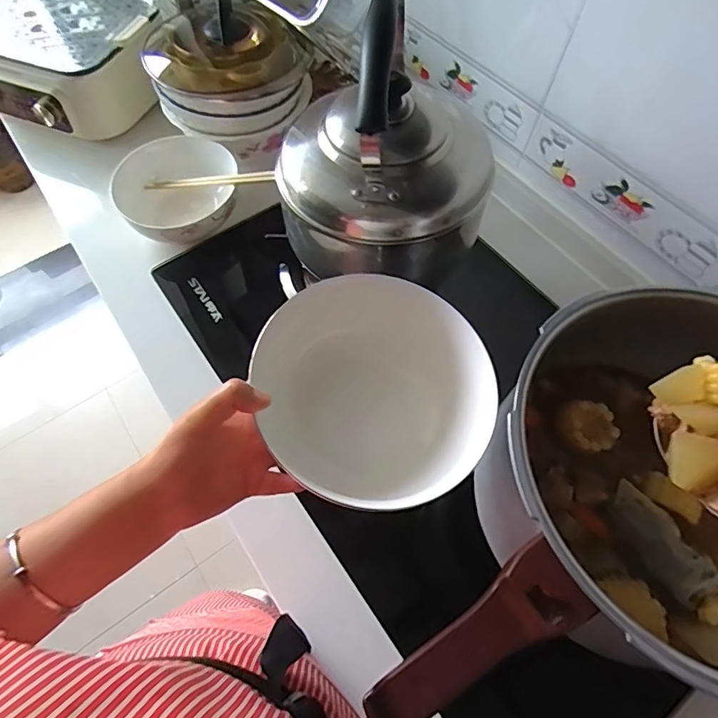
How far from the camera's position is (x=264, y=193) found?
28.90 inches

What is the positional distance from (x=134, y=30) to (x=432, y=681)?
934 mm

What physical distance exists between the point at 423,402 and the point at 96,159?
2.757 feet

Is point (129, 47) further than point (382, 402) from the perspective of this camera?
Yes

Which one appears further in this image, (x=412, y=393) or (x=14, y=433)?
(x=14, y=433)

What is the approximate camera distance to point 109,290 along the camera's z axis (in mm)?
1358

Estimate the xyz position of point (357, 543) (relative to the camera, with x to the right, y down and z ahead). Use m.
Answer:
(-0.005, 0.251, 0.699)

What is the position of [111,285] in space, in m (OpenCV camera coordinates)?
(-0.707, -0.210, 1.350)

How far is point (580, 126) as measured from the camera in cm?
63.2

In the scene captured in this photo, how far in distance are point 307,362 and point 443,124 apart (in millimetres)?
271

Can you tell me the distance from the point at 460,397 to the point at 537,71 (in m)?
0.50

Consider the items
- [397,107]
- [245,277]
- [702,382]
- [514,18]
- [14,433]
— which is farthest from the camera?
[14,433]

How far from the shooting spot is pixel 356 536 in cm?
70.0

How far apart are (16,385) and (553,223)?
5.248 feet

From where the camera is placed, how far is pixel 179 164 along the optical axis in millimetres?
746

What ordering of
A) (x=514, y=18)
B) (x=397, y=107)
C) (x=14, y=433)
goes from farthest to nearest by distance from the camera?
(x=14, y=433) > (x=514, y=18) > (x=397, y=107)

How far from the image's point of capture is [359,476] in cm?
40.6

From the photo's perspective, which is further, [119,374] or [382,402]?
[119,374]

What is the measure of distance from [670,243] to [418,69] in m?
0.47

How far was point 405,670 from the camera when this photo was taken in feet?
1.02

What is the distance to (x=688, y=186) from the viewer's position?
0.59m

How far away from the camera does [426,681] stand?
310 millimetres

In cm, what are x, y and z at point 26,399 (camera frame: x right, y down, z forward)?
(-105.3, 12.7, 150.5)
